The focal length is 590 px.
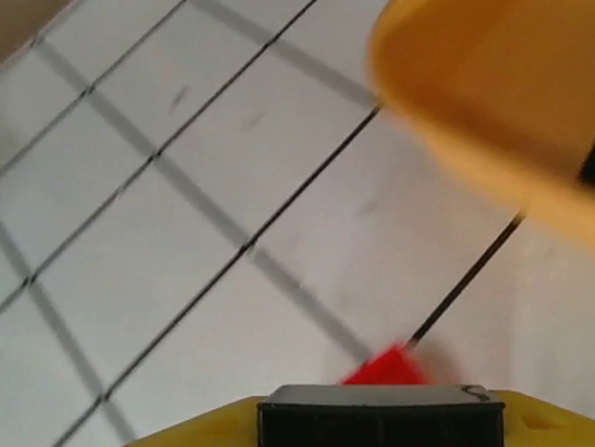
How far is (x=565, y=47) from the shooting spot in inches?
10.76

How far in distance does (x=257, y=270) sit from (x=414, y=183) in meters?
0.088

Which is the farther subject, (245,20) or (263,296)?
(245,20)

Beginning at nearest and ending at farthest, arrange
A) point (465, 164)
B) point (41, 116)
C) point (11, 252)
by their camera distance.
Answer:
point (465, 164) → point (11, 252) → point (41, 116)

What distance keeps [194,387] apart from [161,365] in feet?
0.077

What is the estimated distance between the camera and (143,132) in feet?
1.244

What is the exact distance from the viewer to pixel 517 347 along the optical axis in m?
0.224

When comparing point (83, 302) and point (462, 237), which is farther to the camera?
point (83, 302)

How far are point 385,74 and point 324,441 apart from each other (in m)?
0.192

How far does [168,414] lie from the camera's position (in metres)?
0.278

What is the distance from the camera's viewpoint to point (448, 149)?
20.5cm

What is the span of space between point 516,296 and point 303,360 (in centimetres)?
9.5

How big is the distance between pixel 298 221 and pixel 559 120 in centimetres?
13.3

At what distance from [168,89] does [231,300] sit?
0.165 meters

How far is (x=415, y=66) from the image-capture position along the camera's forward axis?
26.5 centimetres

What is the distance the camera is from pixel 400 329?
9.80 inches

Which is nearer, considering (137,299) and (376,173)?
(376,173)

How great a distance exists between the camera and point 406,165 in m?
0.285

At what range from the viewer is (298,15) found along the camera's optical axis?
1.228 ft

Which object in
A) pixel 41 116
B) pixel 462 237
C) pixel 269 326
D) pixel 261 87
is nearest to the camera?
pixel 462 237

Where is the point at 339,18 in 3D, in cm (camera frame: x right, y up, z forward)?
(2.6, 12.4, 35.5)

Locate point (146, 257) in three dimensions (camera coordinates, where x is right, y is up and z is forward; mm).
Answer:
(-80, -18, 329)

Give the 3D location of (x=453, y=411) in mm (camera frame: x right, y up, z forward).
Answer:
(18, -22, 67)
